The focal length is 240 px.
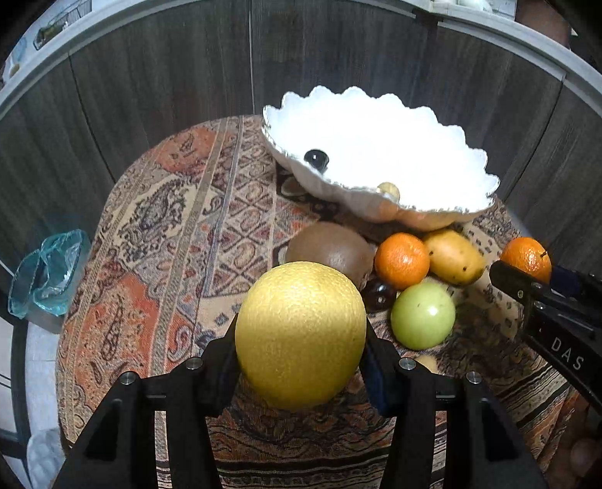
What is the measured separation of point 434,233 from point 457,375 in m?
0.124

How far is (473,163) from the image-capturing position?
23.7cm

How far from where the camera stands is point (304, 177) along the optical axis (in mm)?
185

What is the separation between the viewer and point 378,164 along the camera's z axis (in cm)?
29.1

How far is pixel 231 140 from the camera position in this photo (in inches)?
12.59

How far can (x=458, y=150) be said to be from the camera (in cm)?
26.1

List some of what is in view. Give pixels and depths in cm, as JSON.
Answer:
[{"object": "patterned tablecloth", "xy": [156, 235], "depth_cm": 20.5}, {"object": "yellow lemon", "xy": [300, 335], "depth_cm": 7.2}]

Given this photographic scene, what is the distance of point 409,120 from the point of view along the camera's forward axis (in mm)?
310

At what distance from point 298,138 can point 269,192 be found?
0.089 meters

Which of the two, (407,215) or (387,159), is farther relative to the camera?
(387,159)

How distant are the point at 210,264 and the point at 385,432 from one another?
7.40 inches

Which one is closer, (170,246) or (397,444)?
(397,444)

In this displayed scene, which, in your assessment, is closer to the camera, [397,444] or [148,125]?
[397,444]

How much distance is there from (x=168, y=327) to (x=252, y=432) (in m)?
0.098

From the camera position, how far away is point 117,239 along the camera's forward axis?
7.83 inches

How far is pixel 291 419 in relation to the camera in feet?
0.393

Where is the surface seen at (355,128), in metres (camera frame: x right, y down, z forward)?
(0.084, -0.180, 0.328)

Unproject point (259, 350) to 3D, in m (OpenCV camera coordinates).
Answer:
(-0.014, 0.036, 0.074)
